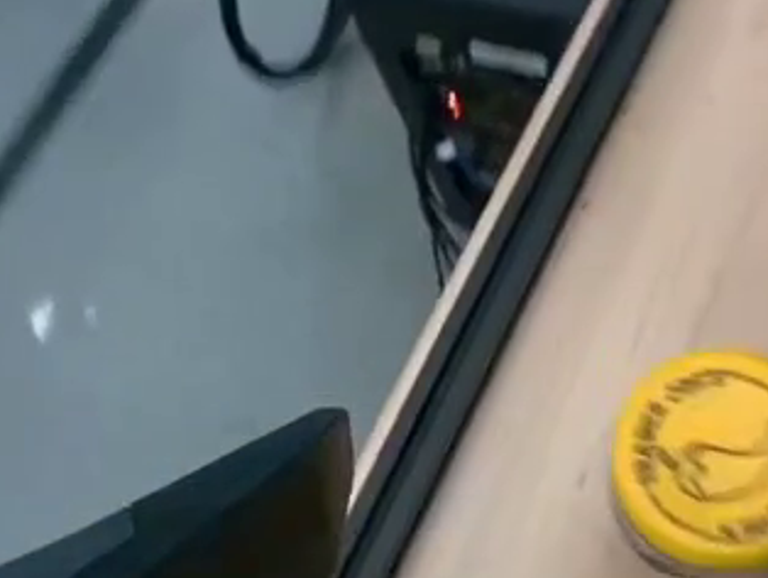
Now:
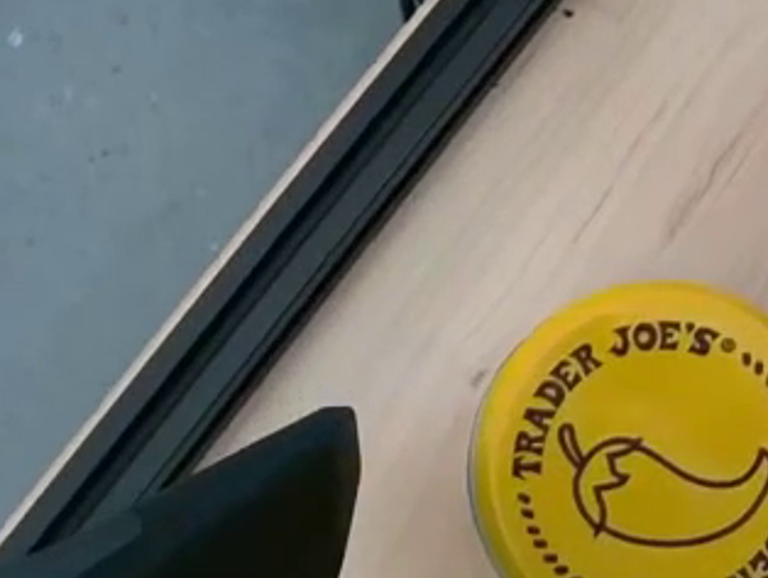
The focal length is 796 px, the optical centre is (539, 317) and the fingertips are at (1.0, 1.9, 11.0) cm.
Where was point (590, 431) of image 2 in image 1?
[675, 448]
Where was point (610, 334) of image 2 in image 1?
[669, 392]
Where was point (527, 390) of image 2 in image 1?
[633, 436]
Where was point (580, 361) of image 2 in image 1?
[657, 413]
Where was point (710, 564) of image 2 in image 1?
out of view
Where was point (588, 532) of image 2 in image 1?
[694, 502]
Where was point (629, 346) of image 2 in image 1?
[681, 395]
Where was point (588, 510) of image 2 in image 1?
[690, 490]
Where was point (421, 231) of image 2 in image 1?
[517, 384]
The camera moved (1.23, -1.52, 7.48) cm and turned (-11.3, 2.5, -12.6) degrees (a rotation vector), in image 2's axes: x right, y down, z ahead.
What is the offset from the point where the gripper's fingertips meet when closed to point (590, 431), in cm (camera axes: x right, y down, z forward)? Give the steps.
In image 1: (675, 448)
Lens distortion: small
With the camera's turn undone = (675, 448) rotated by (11.3, -2.5, 12.6) degrees = (624, 313)
Disparity in y = 313 - 431 = -118 px
Pixels from centre = 313 - 317 = -4 px
Depth = (focal length × move down - pixels from centre × move ahead) / disparity = (796 × (-1.52) - (-4) × 7.48) / (-118) = (-1209.92 - (-29.92)) / (-118) = -1180 / (-118) = 10.0 cm
Right of the camera = (x - centre x) × depth / focal length = (590 - 539) × 10.0 / 796 = 0.6 cm
Down from the camera = (y - centre y) × depth / focal length = (431 - 317) × 10.0 / 796 = 1.4 cm
From the fingertips = (right, down, depth) - fingertips = (0.6, 1.4, 10.0) - (1.0, 1.9, 11.0) = (-0.4, -0.5, -1.0) cm
Between the fingers? yes
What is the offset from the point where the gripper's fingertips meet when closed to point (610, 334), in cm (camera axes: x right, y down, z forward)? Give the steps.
In image 1: (669, 392)
Lens distortion: small
With the camera's turn undone = (669, 392) rotated by (11.3, -2.5, 12.6) degrees = (631, 258)
Disparity in y = 258 - 334 = -76 px
Pixels from centre = 258 - 317 = -59 px
Depth = (focal length × move down - pixels from centre × move ahead) / disparity = (796 × (-1.52) - (-59) × 7.48) / (-76) = (-1209.92 - (-441.32)) / (-76) = -768.6 / (-76) = 10.1 cm
Right of the camera = (x - centre x) × depth / focal length = (610 - 539) × 10.1 / 796 = 0.9 cm
Down from the camera = (y - centre y) × depth / focal length = (334 - 317) × 10.1 / 796 = 0.2 cm
From the fingertips = (right, down, depth) - fingertips = (0.9, 0.2, 10.1) - (1.0, 1.9, 11.0) = (-0.1, -1.7, -0.9) cm
Between the fingers? no
